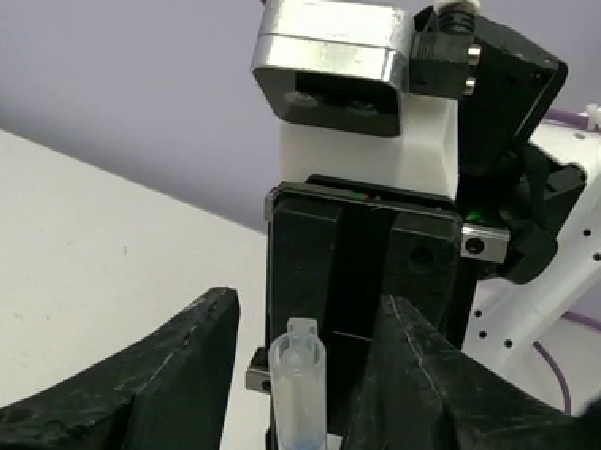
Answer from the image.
How far off is point <26, 433> from whoever took this picture in centimetres? Digits only.
6.5
Is point <589, 163> farther from the camera than point <310, 300>? Yes or no?
Yes
Identify the one closer to the camera: point <86, 311> or point <359, 436>.
point <359, 436>
Where along the depth axis is point <175, 346>, counting from the camera in centimetres? Digits only.
10.6
Range to point <316, 216> in centimetres? Digits only.
18.9
